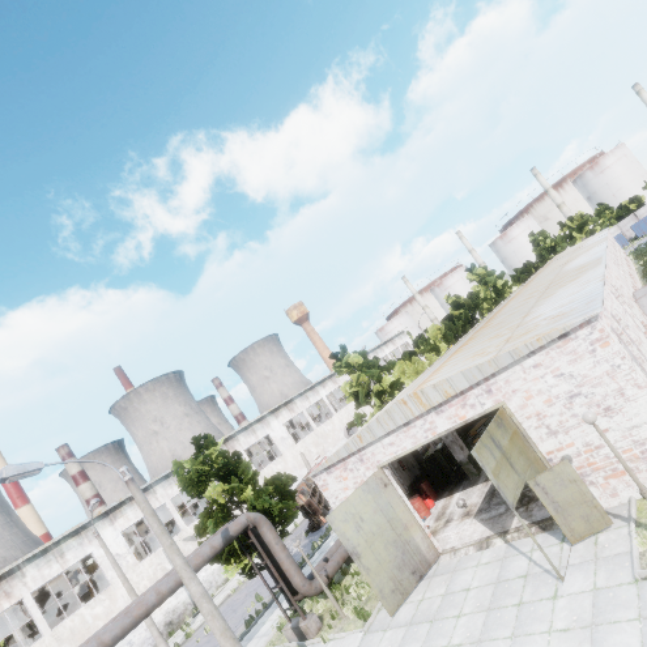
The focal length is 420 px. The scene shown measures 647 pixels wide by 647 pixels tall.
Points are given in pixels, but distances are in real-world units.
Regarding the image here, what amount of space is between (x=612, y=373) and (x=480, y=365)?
3.42 metres

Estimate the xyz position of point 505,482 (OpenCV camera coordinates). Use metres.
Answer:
(4.79, 4.20, 10.43)

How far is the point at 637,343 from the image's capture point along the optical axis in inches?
532

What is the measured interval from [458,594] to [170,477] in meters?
29.0

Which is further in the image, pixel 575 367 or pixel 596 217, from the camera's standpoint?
pixel 596 217

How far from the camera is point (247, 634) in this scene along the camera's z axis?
20.8m

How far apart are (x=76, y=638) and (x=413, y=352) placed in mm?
30056

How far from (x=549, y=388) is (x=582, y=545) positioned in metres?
4.26

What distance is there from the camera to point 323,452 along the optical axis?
154 feet

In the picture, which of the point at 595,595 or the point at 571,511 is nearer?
the point at 595,595

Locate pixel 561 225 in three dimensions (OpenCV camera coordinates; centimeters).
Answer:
(4561, -1846, 7632)

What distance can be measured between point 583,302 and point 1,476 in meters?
16.5

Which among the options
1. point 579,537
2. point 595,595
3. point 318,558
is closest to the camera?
point 595,595

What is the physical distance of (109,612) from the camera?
28.6 metres

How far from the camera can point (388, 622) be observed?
13448mm

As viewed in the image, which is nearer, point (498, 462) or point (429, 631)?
point (498, 462)

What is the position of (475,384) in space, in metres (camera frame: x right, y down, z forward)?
(4.80, 1.97, 12.67)

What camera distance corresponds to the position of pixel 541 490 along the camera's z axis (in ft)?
35.5

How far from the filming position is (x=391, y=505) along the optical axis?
1507cm

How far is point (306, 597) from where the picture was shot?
18.8 m

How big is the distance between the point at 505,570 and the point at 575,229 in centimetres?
7722

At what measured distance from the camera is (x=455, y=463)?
21.8 m

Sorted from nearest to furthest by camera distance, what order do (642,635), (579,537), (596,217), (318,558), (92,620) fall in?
(642,635) < (579,537) < (318,558) < (92,620) < (596,217)
